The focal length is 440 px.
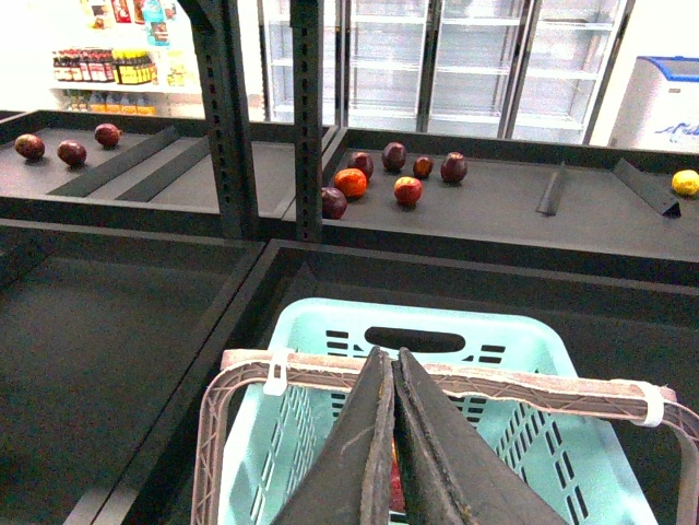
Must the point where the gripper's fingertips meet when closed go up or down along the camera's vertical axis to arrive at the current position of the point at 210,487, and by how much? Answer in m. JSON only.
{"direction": "down", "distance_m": 0.104}

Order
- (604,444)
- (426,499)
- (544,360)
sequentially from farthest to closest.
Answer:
(544,360)
(604,444)
(426,499)

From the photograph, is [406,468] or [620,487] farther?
[620,487]

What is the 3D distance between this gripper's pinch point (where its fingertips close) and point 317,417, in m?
0.449

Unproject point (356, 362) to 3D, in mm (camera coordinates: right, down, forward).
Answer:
(4, 51, 238)

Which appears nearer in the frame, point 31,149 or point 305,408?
point 305,408

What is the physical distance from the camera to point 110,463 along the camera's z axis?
440 mm

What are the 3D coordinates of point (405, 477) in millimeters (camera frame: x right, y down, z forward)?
(11, 41, 86)

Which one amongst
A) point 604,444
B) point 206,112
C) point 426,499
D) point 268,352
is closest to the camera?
point 426,499

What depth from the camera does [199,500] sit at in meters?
0.249

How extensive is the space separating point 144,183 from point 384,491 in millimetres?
1267

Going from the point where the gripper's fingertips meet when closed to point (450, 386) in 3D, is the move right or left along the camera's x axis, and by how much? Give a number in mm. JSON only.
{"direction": "right", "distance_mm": 45}

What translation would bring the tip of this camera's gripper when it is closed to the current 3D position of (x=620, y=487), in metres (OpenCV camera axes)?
(0.173, 0.125, 0.188)

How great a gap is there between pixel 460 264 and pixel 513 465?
39.0cm

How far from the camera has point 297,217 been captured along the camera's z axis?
0.798 m

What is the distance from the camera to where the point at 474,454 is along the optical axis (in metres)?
0.065

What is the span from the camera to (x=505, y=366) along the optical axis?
0.467m

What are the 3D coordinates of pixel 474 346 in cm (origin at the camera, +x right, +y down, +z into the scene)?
(13.2, 8.2, 46.0)

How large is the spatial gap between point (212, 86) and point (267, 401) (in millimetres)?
545

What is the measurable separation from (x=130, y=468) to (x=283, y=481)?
15.5 centimetres

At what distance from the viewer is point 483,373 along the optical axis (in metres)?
0.231

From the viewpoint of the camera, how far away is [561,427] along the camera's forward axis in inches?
14.38

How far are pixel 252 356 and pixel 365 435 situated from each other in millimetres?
189

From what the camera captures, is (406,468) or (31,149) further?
(31,149)

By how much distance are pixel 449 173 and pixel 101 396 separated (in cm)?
103.4

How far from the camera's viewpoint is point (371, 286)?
81.6 centimetres

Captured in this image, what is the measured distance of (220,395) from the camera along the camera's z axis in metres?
0.245
